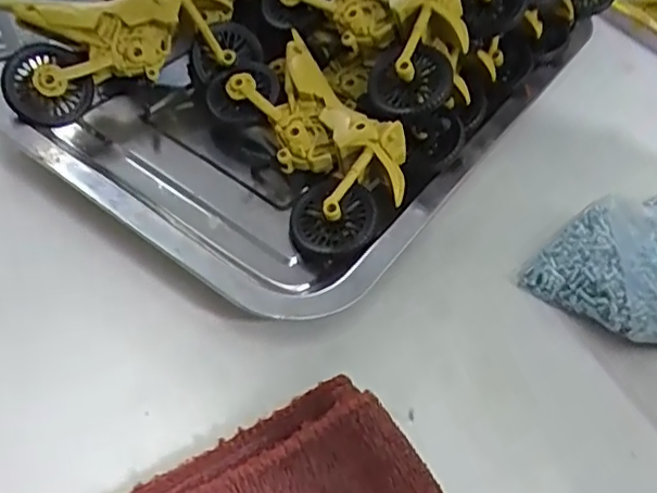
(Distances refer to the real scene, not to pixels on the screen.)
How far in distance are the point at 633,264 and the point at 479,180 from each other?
2.93 inches

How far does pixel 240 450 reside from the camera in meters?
0.216

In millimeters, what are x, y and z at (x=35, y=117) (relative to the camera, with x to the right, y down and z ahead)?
(-129, -57, 282)

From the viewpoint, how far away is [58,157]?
0.882ft

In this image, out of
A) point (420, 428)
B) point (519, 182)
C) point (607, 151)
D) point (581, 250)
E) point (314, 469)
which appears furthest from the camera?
point (607, 151)

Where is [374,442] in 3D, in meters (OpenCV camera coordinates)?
(0.015, 0.065, 0.214)

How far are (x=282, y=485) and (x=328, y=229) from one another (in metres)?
0.108

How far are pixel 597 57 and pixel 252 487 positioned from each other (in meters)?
0.310

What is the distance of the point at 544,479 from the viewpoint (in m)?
0.228

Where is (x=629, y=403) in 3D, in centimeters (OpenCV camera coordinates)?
(11.8, 6.1, 25.1)

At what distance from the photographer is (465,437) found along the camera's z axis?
0.234 m

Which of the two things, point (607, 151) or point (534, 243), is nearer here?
point (534, 243)

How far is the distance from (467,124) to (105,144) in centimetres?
17.4

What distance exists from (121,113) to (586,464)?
262mm

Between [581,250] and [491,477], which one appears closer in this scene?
[491,477]

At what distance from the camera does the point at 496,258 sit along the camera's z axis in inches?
11.16

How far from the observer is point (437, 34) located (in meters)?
0.304

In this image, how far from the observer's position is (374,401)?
223mm

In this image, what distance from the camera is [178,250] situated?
0.254 m

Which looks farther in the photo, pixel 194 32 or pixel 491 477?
pixel 194 32

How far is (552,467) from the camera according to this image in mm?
231

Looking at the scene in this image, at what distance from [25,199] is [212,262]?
10.1 cm

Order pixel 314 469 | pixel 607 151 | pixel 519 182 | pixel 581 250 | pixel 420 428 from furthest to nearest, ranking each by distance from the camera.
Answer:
1. pixel 607 151
2. pixel 519 182
3. pixel 581 250
4. pixel 420 428
5. pixel 314 469
